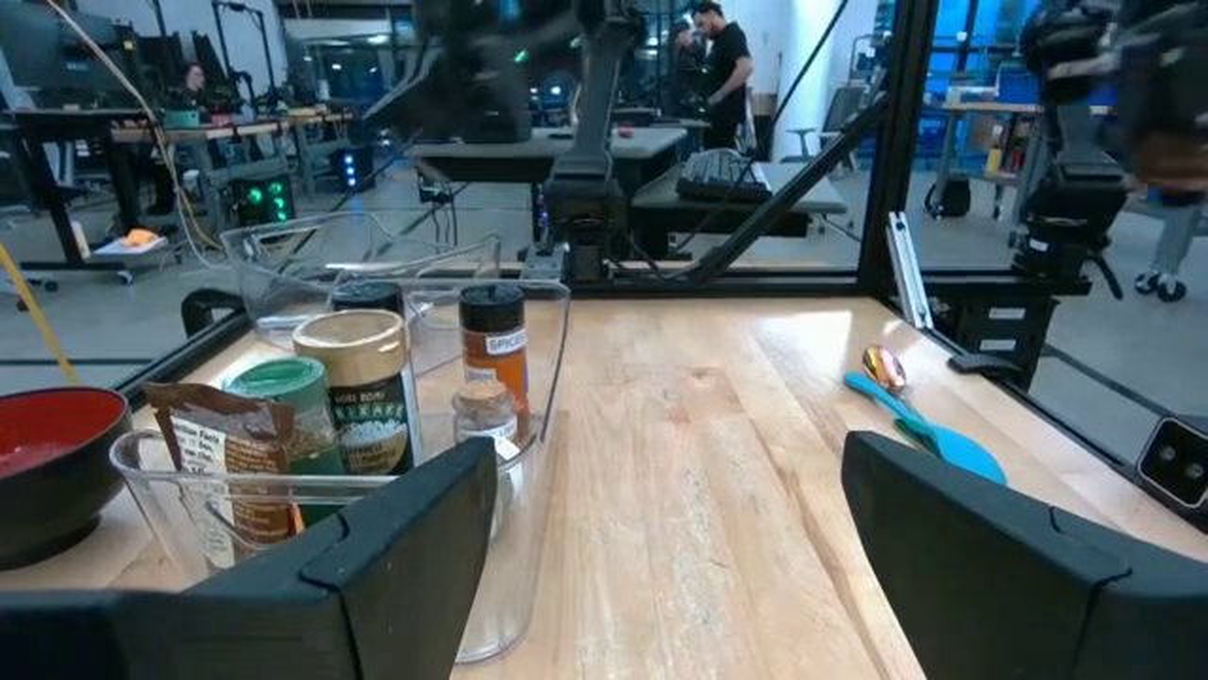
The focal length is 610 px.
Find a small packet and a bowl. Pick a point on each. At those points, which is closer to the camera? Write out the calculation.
Small packet: at (229, 431), depth ≈ 24.6 cm
Bowl: at (65, 424), depth ≈ 36.6 cm
Depths: 24.6 < 36.6
Closer: small packet
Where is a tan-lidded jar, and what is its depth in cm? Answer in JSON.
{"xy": [359, 340], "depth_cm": 33.8}
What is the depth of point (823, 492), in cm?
39.1
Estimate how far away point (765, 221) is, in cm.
72.9
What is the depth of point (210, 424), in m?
0.247
